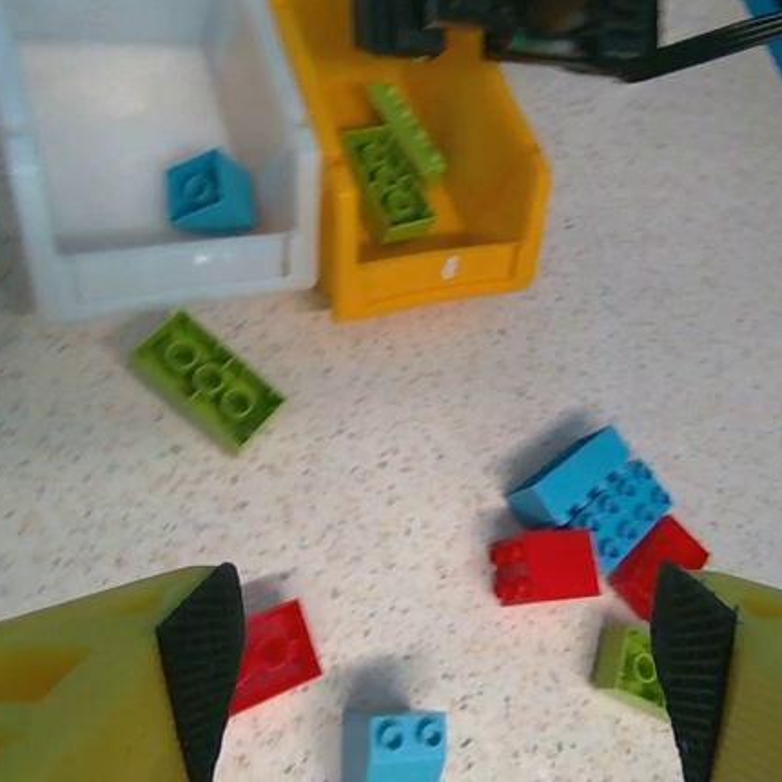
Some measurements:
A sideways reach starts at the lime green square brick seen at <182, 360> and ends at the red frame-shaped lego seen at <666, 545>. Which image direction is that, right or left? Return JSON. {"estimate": "right"}
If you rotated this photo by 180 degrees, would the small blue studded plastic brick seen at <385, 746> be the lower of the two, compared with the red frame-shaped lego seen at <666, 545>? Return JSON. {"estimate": "no"}
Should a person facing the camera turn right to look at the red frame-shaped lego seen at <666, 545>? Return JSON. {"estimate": "no"}
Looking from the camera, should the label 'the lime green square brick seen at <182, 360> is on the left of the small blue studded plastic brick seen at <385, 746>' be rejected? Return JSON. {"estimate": "no"}
